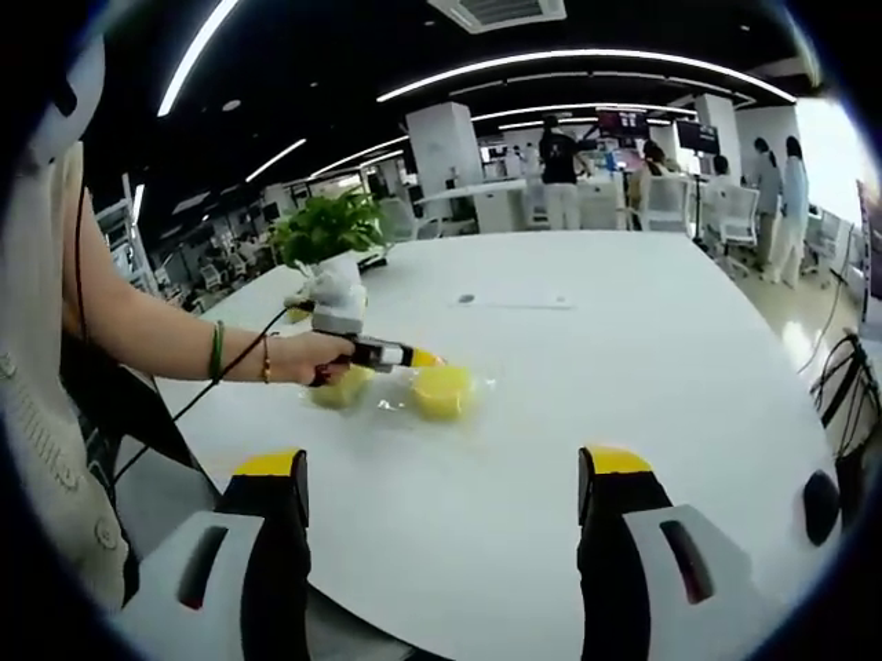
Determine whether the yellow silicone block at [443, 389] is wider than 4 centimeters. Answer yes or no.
yes
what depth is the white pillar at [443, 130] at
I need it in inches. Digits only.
186.1
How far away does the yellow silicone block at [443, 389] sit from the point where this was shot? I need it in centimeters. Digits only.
36.2
